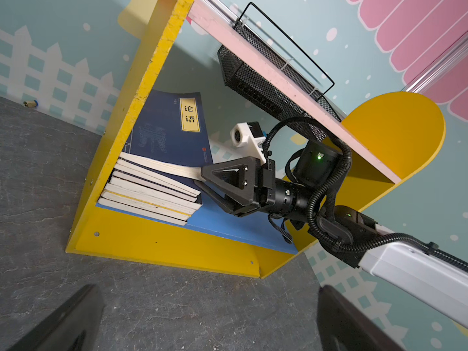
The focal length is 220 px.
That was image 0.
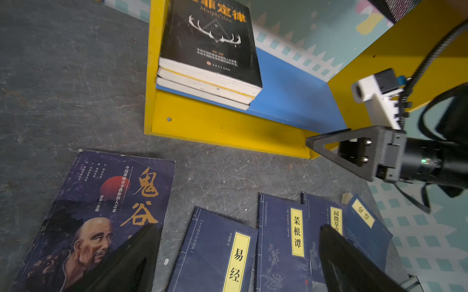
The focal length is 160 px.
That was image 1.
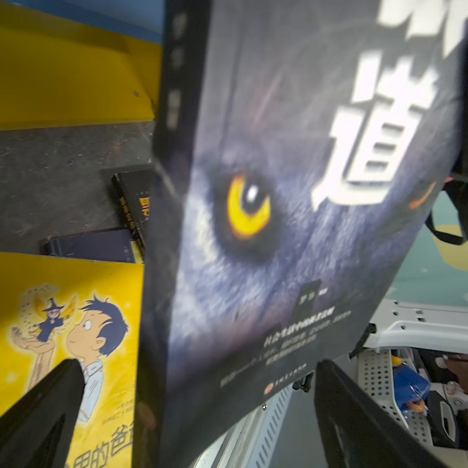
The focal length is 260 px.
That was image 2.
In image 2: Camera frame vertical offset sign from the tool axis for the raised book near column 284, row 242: up
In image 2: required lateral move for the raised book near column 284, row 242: right
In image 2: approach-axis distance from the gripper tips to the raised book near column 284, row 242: 0.007m
